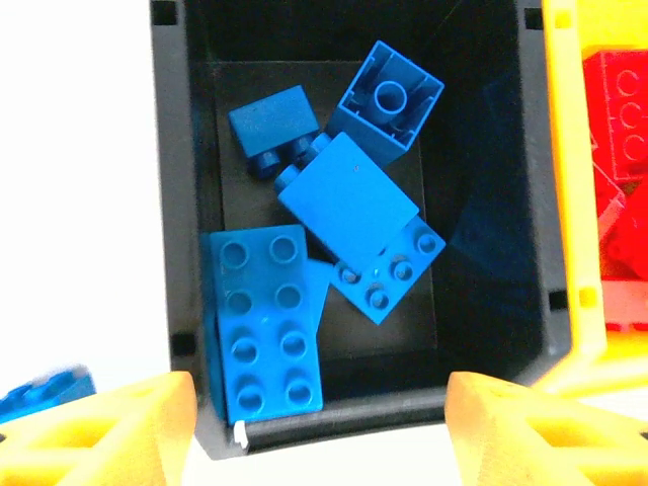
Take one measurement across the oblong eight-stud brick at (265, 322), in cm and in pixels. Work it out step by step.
True span ≈ 6.3 cm
Edge pixels: (256, 229), (275, 416)
Apparent span = √((275 - 256)² + (416 - 229)²) = 188 px
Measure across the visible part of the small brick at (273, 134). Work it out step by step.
True span ≈ 3.2 cm
Edge pixels: (242, 147), (316, 117)
Apparent span = √((316 - 242)² + (147 - 117)²) = 80 px
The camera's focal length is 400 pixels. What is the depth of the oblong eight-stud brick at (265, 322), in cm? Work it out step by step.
Depth = focal length × true span / apparent span = 400 × 6.3 / 188 = 13.4 cm
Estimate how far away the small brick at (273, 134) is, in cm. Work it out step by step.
Depth = focal length × true span / apparent span = 400 × 3.2 / 80 = 16.0 cm
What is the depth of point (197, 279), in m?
0.107
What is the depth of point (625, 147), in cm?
19.2
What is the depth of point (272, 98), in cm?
15.7
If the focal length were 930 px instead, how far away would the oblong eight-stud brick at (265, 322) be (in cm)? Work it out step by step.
Depth = focal length × true span / apparent span = 930 × 6.3 / 188 = 31.2 cm
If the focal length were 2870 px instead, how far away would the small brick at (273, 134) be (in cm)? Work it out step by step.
Depth = focal length × true span / apparent span = 2870 × 3.2 / 80 = 114.8 cm
